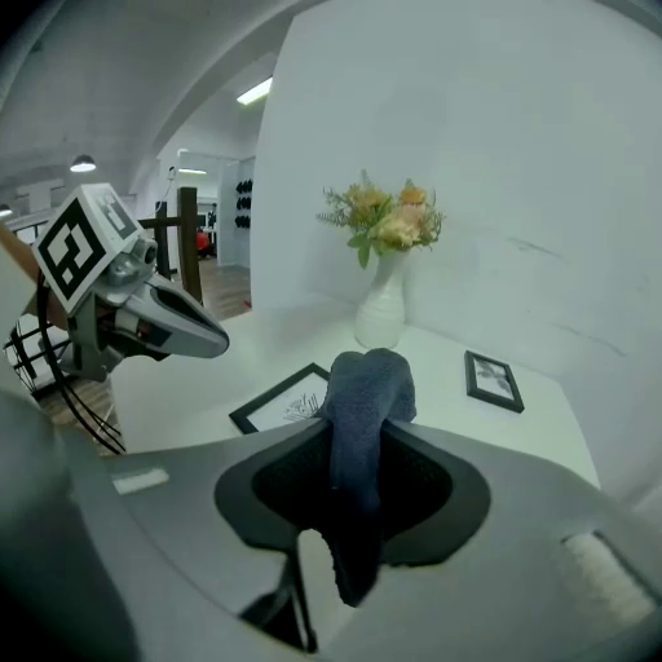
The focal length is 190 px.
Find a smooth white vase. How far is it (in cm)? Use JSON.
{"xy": [379, 318], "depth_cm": 36.0}
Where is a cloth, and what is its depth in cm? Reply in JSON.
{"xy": [371, 389], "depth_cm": 10.3}
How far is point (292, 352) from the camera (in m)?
0.354
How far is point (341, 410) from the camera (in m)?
0.096
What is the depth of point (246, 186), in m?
3.034
